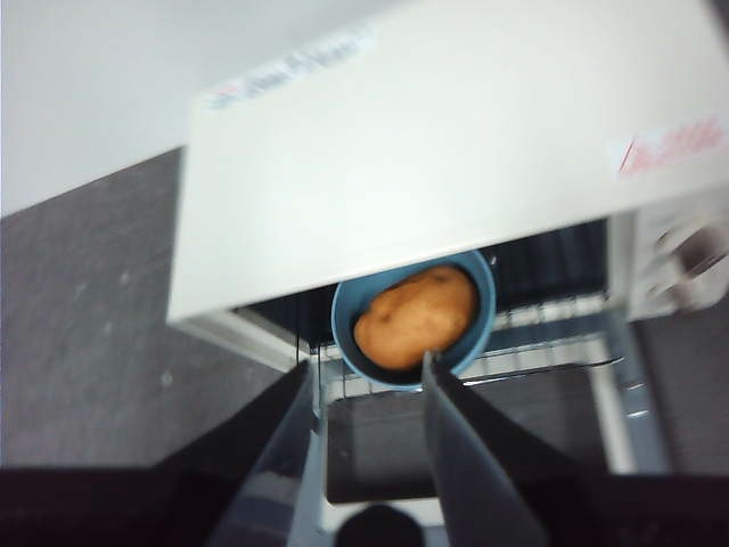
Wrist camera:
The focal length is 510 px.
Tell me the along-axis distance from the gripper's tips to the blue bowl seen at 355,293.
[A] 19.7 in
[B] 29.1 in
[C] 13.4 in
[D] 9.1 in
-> [D]
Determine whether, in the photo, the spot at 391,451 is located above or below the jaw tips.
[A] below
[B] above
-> [A]
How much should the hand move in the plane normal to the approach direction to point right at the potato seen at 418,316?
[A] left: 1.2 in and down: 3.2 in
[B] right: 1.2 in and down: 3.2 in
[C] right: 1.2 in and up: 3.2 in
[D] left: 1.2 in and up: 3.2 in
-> [B]
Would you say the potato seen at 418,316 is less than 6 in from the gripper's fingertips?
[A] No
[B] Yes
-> [A]
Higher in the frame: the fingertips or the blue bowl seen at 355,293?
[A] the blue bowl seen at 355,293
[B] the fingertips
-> [A]
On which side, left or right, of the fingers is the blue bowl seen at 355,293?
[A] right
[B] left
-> [B]
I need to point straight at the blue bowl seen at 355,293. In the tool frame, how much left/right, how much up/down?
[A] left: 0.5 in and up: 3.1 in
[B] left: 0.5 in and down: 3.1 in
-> [B]
